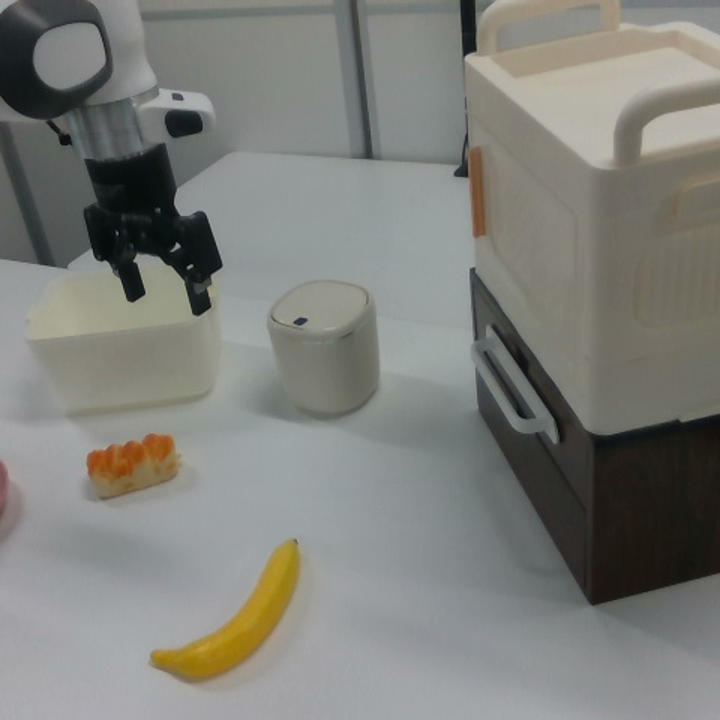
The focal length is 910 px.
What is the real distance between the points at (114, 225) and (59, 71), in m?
0.21
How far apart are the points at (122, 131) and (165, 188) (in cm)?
7.1
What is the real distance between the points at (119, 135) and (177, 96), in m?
0.07
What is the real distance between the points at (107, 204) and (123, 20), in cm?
16.5
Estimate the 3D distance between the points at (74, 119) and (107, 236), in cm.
15.3
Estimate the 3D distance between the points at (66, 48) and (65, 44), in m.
0.003
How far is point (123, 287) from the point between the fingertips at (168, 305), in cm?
5.2
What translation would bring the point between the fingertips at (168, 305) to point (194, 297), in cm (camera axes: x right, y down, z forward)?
3.3, -0.5, -4.2
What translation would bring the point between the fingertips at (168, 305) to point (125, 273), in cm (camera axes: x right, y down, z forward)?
-4.5, -3.2, 0.2
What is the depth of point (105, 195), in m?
0.84
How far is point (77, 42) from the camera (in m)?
0.71
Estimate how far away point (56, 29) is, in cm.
69.5
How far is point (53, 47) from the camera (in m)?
0.70
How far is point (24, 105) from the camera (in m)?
0.70
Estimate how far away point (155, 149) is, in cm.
85.1
